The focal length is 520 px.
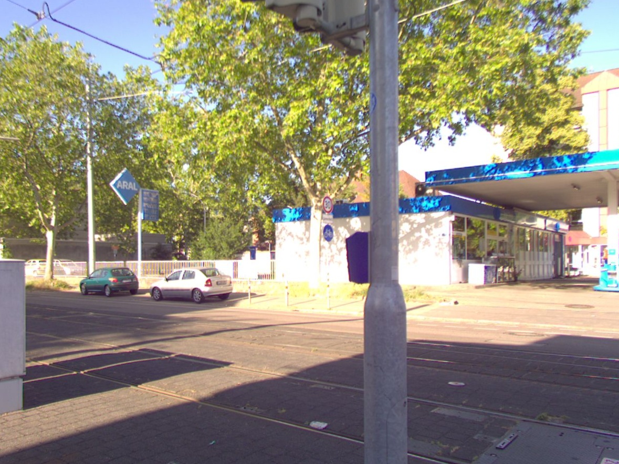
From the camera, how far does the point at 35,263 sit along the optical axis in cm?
3863

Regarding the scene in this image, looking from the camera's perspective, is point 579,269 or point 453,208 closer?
point 453,208

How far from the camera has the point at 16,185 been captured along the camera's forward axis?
111ft

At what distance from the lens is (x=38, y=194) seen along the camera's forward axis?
31.0 metres

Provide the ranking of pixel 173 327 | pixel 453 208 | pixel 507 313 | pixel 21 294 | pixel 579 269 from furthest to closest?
1. pixel 579 269
2. pixel 453 208
3. pixel 507 313
4. pixel 173 327
5. pixel 21 294

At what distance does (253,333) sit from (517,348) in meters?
4.50

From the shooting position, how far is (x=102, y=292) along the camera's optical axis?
979 inches

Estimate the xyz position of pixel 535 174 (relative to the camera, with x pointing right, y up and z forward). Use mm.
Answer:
(8681, 2142, 21728)

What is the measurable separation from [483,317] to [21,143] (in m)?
26.4

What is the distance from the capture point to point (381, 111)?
6.30 feet

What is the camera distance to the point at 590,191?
27478 mm

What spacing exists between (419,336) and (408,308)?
7.51m

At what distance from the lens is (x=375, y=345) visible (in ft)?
29.2

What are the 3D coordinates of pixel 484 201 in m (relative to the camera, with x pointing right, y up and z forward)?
(9.58, 1.60, 30.54)

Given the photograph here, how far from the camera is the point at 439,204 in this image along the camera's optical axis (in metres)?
23.8

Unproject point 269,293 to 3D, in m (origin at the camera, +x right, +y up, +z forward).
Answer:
(-1.90, -2.76, 24.00)

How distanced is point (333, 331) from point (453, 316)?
6.20 metres

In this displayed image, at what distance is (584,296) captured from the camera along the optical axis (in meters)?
20.1

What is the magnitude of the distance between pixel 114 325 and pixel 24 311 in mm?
7318

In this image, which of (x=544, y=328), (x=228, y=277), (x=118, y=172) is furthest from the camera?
(x=118, y=172)

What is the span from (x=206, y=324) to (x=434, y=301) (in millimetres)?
9414

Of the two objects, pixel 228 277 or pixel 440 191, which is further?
pixel 440 191
